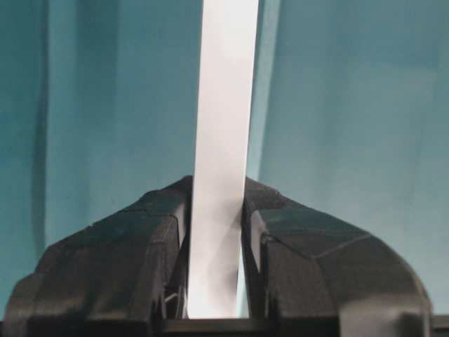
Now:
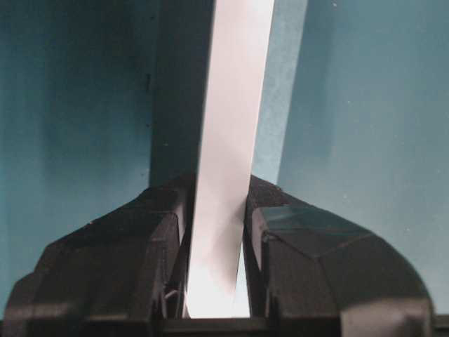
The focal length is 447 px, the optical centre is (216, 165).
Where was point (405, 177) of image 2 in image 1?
[322, 124]
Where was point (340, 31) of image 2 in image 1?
[288, 61]
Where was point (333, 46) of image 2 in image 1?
[286, 67]
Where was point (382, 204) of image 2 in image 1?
[312, 137]
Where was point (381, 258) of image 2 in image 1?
on the gripper
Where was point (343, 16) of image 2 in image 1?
[289, 55]
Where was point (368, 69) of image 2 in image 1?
[301, 76]
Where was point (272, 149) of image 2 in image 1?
[262, 111]
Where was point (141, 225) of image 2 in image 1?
on the gripper
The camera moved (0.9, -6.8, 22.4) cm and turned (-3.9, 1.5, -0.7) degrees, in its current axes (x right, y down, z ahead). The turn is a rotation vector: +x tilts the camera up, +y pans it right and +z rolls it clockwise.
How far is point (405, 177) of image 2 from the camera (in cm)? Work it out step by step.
Match in image 1: (322, 124)
Lens distortion: small
With the camera's turn undone = (322, 124) rotated by (3.9, -1.5, 0.7) degrees = (311, 95)
Disparity in x = 311 - 405 = -94 px
Pixels from centre = 311 - 216 = 95 px
Depth = (focal length × move right - pixels from centre × move ahead) / disparity = (447 × 0.9 - 95 × 22.4) / (-94) = (402.3 - 2128) / (-94) = -1725.7 / (-94) = 18.4 cm
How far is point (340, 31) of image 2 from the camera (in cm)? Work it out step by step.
Match in image 1: (288, 61)
Lens distortion: small
With the camera's turn undone = (288, 61) rotated by (3.9, -1.5, 0.7) degrees = (279, 30)
Disparity in x = 279 - 340 = -61 px
Pixels from centre = 279 - 216 = 63 px
Depth = (focal length × move right - pixels from centre × move ahead) / disparity = (447 × 0.9 - 63 × 22.4) / (-61) = (402.3 - 1411.2) / (-61) = -1008.9 / (-61) = 16.5 cm
